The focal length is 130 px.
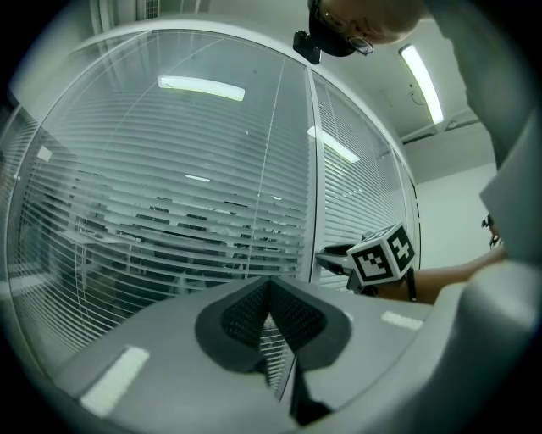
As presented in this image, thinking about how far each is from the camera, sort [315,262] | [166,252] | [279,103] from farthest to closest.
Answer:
[279,103] → [315,262] → [166,252]

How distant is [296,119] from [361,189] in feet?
1.329

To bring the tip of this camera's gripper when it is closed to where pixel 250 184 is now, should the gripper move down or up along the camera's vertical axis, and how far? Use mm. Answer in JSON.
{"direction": "up", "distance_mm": 130}

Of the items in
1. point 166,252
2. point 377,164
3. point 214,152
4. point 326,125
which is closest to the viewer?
point 166,252

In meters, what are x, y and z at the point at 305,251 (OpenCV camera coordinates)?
(0.089, 0.093, 0.329)

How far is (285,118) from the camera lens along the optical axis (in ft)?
1.264

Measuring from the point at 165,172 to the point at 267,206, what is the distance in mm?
244

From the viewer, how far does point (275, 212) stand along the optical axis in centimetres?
31.5

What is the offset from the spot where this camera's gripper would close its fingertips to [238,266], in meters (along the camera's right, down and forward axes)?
(-0.080, 0.054, 0.149)

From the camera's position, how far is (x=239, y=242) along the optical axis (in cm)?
26.8

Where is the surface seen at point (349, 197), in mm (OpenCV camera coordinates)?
(305, -76, 456)

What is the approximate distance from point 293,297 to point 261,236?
0.723ft

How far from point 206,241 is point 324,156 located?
472 millimetres

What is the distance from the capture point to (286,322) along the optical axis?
0.262 feet

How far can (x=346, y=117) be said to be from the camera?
0.620 meters

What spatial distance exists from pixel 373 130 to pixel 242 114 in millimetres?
1146

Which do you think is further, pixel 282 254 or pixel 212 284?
pixel 282 254

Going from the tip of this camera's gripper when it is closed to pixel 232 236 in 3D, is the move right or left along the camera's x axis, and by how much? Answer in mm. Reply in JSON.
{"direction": "left", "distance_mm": 92}

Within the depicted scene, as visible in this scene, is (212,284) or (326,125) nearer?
(212,284)

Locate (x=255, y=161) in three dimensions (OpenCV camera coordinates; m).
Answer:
(-0.042, -0.142, 0.313)

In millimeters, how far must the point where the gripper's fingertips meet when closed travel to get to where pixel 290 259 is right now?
211

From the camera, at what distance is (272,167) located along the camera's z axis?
33.1cm

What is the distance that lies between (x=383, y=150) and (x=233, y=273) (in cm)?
134.7

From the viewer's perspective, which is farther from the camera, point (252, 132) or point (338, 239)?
point (338, 239)

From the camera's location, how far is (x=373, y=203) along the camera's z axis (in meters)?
0.541

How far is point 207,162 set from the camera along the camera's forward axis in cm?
26.3

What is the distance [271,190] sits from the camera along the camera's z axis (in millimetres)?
320
